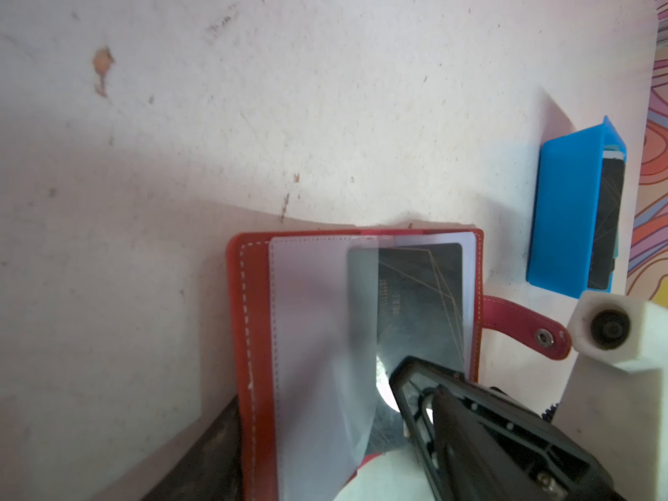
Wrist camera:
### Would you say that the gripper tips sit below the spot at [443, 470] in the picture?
No.

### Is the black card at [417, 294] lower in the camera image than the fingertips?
No.

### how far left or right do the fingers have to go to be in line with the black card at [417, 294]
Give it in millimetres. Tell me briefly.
37 mm to the right, roughly.

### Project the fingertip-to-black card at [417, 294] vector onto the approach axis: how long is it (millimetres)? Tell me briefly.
Approximately 48 mm.

